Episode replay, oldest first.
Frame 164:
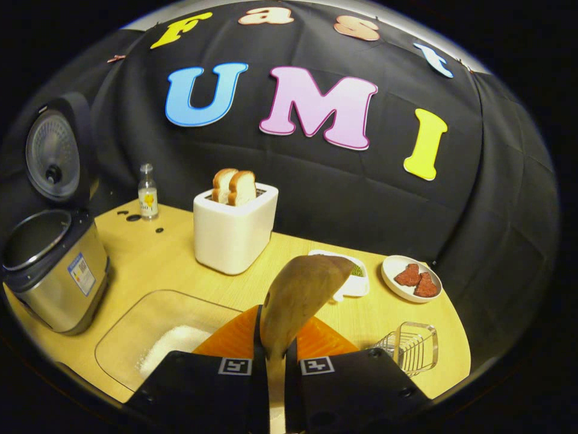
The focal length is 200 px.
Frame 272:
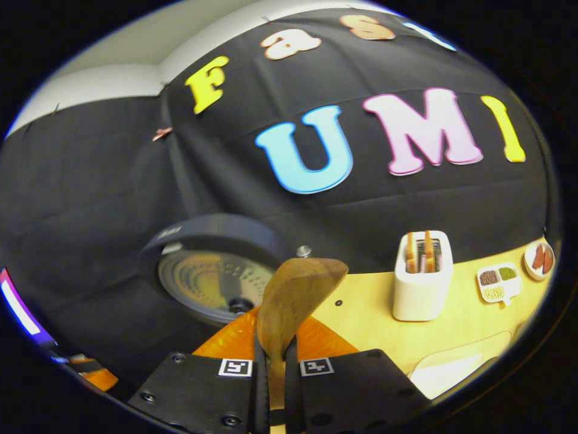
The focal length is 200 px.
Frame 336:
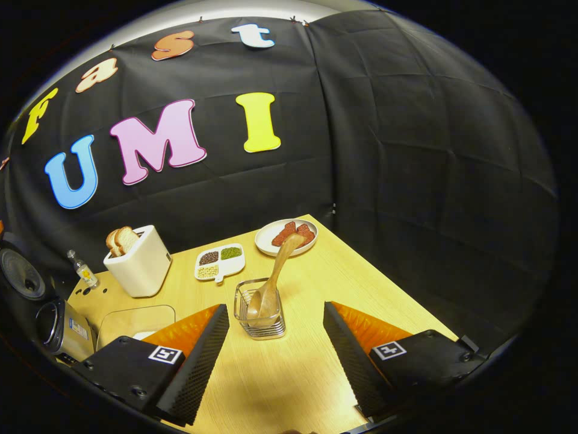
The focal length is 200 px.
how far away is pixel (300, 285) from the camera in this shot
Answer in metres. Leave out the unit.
0.42
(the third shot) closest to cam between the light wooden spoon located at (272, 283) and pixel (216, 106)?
light wooden spoon located at (272, 283)
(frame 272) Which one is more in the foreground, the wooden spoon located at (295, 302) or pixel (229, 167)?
wooden spoon located at (295, 302)
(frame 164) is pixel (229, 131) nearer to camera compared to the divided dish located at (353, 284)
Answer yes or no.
No.
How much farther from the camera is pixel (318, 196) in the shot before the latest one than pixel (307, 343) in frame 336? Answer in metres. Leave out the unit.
0.38
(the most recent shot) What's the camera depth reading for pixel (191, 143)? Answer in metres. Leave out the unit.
0.62
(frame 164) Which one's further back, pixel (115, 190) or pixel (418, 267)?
pixel (115, 190)
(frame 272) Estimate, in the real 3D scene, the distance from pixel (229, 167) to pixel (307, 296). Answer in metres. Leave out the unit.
0.77
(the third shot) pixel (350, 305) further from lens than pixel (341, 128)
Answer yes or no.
No.
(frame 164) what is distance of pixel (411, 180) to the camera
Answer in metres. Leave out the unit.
0.60
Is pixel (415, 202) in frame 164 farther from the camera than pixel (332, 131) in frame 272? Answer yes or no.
Yes.
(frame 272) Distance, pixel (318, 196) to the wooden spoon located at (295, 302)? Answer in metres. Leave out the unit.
0.58
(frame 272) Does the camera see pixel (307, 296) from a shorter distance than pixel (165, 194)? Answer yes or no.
Yes.
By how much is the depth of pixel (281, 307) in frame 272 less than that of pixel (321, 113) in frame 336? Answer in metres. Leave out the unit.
0.74
